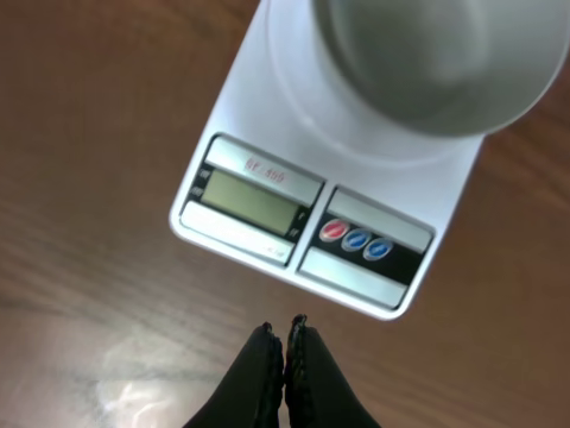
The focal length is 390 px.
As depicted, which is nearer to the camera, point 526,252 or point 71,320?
point 71,320

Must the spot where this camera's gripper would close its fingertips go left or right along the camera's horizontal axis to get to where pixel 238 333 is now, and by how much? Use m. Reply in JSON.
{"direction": "left", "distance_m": 0.028}

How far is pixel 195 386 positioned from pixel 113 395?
0.048 meters

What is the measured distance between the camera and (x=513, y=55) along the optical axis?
189 mm

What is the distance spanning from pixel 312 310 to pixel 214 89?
147mm

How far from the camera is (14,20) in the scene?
0.215m

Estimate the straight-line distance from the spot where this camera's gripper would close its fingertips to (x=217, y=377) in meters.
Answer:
0.160

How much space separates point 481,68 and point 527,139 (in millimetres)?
81

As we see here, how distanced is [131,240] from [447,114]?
7.40 inches

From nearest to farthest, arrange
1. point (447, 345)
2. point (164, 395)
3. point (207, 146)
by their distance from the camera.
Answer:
point (207, 146), point (164, 395), point (447, 345)

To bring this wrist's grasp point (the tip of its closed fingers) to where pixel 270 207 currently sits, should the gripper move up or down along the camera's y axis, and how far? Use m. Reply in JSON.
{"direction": "up", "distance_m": 0.037}

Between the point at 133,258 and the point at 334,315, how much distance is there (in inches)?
4.99

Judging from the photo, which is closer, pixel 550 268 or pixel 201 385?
pixel 201 385

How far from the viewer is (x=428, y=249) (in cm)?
22.9

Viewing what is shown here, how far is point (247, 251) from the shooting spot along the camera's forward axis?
0.724ft

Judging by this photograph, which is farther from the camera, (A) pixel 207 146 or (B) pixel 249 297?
(B) pixel 249 297

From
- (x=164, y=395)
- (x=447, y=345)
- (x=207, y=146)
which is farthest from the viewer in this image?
(x=447, y=345)

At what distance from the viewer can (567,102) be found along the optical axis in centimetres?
25.9

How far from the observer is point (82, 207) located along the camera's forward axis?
0.729ft

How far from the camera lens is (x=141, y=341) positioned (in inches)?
9.00

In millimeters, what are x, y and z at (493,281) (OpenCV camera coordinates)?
(139, 45, 256)

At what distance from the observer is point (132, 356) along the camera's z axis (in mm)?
228

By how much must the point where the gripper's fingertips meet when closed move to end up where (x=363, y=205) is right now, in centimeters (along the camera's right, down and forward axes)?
(4.6, -3.9, 12.8)

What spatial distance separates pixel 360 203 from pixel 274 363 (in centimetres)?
15.5

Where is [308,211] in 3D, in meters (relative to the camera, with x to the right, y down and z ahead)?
(0.013, -0.002, 0.221)

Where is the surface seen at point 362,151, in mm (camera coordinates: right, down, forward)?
(44, -35, 217)

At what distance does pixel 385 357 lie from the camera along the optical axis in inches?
9.76
